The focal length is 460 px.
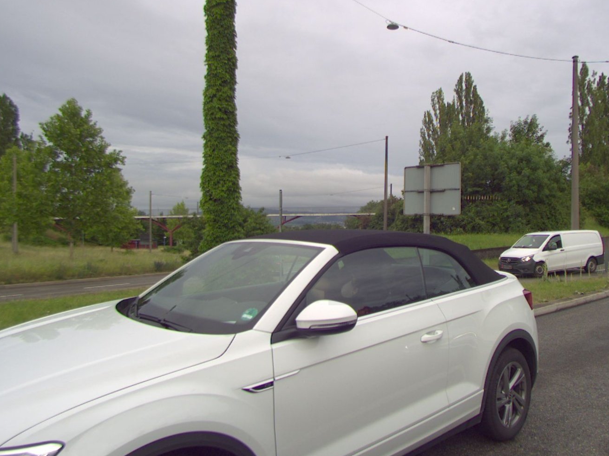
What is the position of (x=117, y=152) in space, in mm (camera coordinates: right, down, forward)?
(-12232, -4762, 31446)

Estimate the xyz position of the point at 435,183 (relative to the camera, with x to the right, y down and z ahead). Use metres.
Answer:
(4.03, -1.32, 13.91)

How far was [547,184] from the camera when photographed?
3128 cm

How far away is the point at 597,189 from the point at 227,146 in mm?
43597

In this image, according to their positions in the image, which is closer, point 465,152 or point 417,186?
point 417,186

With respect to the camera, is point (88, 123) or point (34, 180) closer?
point (34, 180)

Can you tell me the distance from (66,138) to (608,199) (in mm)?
47198

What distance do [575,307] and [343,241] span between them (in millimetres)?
8760

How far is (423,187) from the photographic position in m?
14.2

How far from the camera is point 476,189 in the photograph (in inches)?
1405

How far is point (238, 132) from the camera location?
15.0m

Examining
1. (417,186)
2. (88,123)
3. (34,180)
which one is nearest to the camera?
(417,186)

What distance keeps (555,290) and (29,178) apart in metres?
31.7

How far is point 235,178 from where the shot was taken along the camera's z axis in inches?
574

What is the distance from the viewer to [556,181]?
32.5 metres

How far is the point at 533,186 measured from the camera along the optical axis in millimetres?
31194

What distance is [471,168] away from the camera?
33.9 m

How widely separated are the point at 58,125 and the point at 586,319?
3098 centimetres

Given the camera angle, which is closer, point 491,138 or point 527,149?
point 527,149

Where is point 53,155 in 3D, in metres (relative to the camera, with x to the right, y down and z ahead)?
(-16.10, -4.48, 31.21)

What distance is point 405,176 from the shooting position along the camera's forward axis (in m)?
14.7

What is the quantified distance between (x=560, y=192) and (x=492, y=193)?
15.5ft

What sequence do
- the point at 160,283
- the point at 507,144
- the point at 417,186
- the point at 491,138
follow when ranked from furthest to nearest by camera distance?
the point at 491,138 > the point at 507,144 > the point at 417,186 > the point at 160,283
